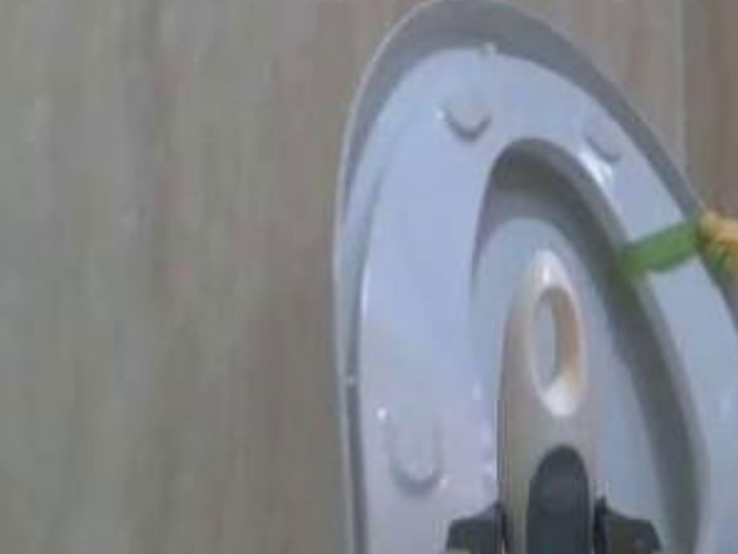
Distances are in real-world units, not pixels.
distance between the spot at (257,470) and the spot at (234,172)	21.7 centimeters
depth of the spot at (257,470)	80.5 centimeters
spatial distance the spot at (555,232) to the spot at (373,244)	19.0 centimeters
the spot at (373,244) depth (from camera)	53.1 centimeters
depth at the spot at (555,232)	64.9 centimeters
